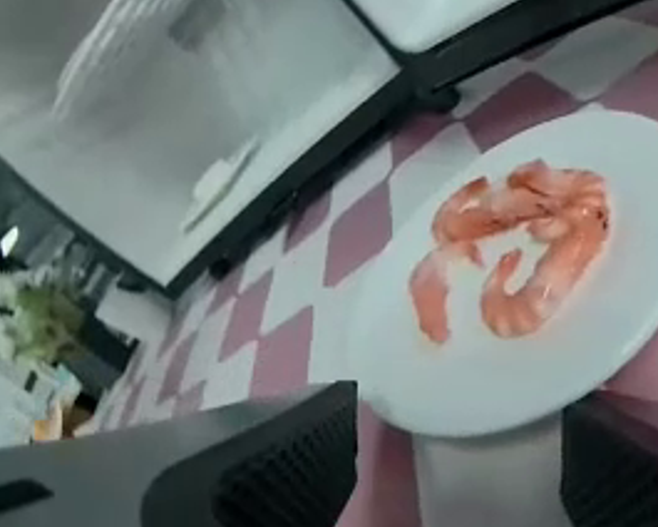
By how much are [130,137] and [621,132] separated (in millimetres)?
590

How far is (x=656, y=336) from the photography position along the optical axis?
3.24 inches

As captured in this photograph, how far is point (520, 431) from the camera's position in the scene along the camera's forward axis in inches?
4.12

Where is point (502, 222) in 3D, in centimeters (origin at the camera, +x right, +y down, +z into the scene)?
(7.2, -1.6, 14.5)

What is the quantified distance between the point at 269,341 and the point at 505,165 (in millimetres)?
206

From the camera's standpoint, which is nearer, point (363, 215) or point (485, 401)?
point (485, 401)

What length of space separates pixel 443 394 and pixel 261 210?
308mm

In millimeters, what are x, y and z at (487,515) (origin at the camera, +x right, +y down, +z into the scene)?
(43, 79, 99)

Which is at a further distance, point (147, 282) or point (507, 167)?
point (147, 282)

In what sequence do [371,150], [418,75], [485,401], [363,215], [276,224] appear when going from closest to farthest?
1. [485,401]
2. [418,75]
3. [363,215]
4. [371,150]
5. [276,224]

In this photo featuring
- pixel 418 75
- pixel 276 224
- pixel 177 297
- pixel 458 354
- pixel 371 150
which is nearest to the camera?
pixel 458 354

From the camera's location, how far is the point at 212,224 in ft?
1.411

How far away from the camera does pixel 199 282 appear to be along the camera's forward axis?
56.8cm

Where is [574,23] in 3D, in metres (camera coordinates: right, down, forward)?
(0.126, -0.131, 0.147)

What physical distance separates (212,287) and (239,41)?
0.321 metres

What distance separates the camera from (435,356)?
143 mm

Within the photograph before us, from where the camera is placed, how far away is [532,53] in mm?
225

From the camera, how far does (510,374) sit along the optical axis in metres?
0.110

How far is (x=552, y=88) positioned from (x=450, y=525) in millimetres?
230

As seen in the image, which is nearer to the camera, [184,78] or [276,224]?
[276,224]

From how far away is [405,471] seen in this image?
0.436ft

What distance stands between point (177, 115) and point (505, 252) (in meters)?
0.552

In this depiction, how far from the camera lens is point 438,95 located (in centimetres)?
26.3
